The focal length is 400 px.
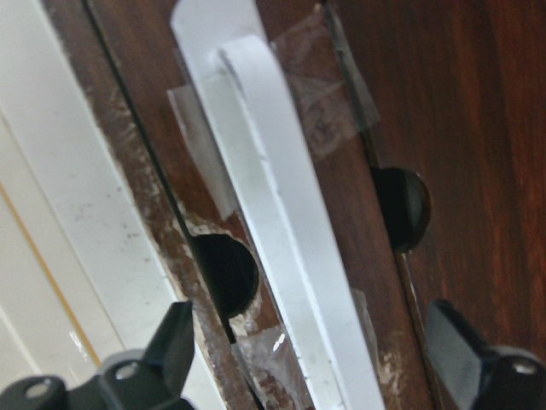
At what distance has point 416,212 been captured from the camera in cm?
17.0

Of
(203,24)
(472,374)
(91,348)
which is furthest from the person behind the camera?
(91,348)

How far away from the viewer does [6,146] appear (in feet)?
0.447

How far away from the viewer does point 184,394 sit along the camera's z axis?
0.266 feet

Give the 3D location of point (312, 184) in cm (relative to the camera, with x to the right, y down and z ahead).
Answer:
(1.0, -0.6, 12.3)

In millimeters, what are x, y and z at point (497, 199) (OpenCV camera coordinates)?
(97, -2, 177)

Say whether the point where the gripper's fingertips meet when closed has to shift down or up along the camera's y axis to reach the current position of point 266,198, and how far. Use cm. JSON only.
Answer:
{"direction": "up", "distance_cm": 4.0}

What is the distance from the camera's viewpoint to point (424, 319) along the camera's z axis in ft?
0.595

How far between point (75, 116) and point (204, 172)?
0.049 metres

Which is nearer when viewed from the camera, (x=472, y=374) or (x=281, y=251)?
(x=472, y=374)

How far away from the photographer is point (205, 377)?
16.9 centimetres

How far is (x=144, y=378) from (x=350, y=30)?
0.133 meters

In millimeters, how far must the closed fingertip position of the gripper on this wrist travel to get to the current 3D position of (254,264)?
26

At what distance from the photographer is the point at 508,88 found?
167 millimetres

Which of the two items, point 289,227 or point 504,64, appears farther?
point 504,64

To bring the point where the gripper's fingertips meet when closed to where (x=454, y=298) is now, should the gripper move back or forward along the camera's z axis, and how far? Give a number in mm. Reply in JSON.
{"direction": "forward", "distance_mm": 24}

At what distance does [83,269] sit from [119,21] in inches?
3.53

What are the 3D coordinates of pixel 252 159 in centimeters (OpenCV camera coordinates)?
(-1.0, -1.6, 14.1)

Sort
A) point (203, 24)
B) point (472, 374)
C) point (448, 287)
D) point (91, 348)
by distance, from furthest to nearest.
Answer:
1. point (448, 287)
2. point (91, 348)
3. point (203, 24)
4. point (472, 374)

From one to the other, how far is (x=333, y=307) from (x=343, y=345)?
1.5cm

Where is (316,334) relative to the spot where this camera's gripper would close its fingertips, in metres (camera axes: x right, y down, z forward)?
(0.004, 0.015, 0.006)

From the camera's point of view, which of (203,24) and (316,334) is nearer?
(203,24)

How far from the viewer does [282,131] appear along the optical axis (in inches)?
4.61

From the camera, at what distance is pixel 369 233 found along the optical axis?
16.7 cm

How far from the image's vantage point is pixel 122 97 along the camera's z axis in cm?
13.6

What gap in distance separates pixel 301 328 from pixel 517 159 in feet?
0.392

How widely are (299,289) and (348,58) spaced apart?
91 millimetres
